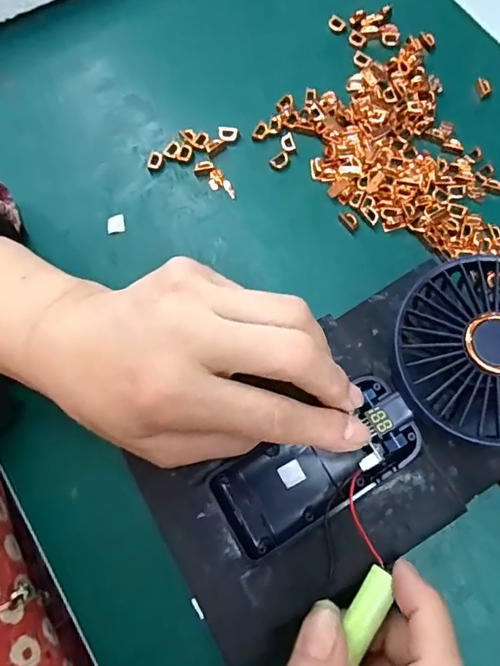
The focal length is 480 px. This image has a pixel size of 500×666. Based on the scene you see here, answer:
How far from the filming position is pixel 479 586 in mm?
229

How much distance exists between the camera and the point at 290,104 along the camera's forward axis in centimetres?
30.5

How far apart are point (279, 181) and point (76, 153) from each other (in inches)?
5.19

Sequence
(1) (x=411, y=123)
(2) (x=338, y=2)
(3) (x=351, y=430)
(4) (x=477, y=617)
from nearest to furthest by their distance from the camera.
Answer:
(3) (x=351, y=430) < (4) (x=477, y=617) < (1) (x=411, y=123) < (2) (x=338, y=2)

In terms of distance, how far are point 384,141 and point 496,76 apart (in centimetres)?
9.0

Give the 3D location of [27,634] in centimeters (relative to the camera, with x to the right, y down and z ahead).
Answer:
(-9.5, 13.2, 22.5)

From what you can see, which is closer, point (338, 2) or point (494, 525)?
point (494, 525)

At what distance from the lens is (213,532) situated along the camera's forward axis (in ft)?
0.755

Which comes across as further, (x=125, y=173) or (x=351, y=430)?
(x=125, y=173)

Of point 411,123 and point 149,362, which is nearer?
point 149,362

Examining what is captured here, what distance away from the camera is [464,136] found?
0.288 meters

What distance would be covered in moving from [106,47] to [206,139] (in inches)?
4.40

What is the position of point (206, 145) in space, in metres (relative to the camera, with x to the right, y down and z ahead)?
(-0.025, -0.118, 0.308)

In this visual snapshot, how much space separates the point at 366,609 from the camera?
0.197 m

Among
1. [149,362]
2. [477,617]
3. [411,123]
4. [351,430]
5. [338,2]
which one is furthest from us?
[338,2]

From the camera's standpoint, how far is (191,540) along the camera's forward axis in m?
0.232

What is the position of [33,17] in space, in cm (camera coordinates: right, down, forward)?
(-14.9, -22.3, 36.1)

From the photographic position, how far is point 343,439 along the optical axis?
0.642 ft

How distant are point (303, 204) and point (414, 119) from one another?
0.296 feet

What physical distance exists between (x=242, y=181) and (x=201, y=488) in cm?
18.3

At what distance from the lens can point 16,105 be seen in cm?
34.3

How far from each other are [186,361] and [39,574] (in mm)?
183

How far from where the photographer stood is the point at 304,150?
29.9 cm
